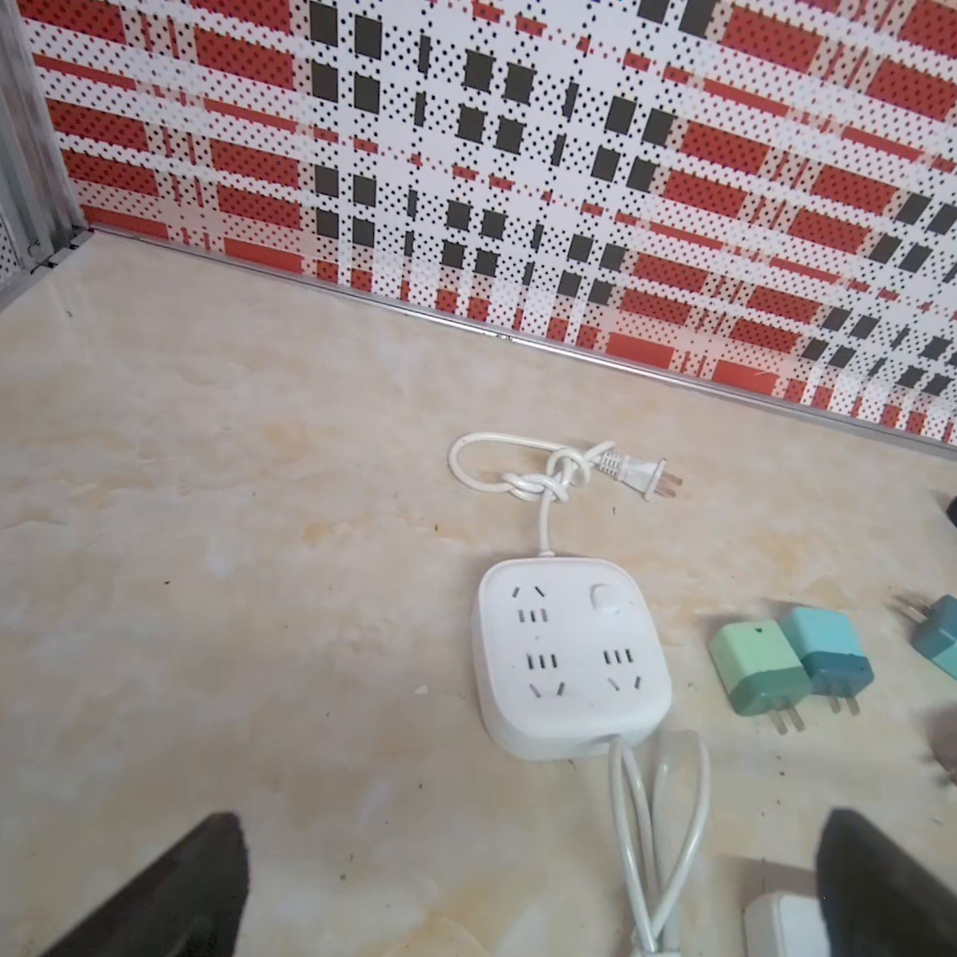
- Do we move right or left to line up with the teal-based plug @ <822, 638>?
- Easy: right.
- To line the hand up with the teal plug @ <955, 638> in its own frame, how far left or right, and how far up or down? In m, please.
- Aligning the claw with the teal plug @ <955, 638> in gripper coordinates takes 0.282 m right and 0.152 m down.
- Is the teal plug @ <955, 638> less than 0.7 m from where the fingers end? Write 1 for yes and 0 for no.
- 1
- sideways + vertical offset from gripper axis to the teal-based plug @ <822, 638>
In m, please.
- Move the gripper 0.180 m right and 0.134 m down.
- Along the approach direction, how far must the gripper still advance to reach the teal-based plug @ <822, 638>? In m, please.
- 0.223 m along the approach axis.
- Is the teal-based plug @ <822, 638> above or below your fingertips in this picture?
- In the picture, the teal-based plug @ <822, 638> is above the fingertips.
